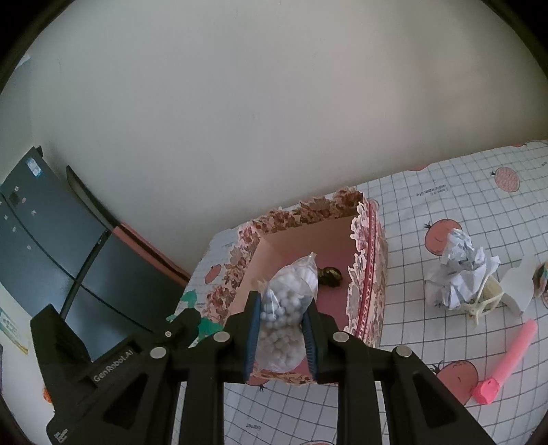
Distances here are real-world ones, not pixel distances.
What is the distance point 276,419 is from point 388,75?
2.106 feet

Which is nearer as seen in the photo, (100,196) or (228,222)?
(228,222)

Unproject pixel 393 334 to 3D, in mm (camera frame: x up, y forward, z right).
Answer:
(-121, 223, 150)

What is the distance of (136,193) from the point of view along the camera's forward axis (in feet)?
2.857

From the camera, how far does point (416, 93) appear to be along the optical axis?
0.287m

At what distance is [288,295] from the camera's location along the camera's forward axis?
11.0 cm

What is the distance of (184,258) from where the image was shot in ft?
4.271

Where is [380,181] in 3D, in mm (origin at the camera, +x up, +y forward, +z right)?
(133, 416, 229)

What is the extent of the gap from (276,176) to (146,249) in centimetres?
117.8

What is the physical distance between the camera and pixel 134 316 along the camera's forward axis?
3.468 ft

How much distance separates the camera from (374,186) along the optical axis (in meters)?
0.420

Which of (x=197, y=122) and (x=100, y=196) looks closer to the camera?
(x=197, y=122)

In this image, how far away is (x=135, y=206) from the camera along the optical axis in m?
0.970

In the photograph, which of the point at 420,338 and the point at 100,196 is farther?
the point at 100,196

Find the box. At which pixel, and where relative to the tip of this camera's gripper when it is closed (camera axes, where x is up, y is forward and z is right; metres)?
(368,274), offset (0.001, 0.084, 0.098)

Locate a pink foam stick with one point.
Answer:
(506, 363)

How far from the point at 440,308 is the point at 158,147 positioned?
2.830 feet

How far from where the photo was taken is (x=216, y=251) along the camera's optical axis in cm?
70.4

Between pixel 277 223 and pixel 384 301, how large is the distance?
224mm
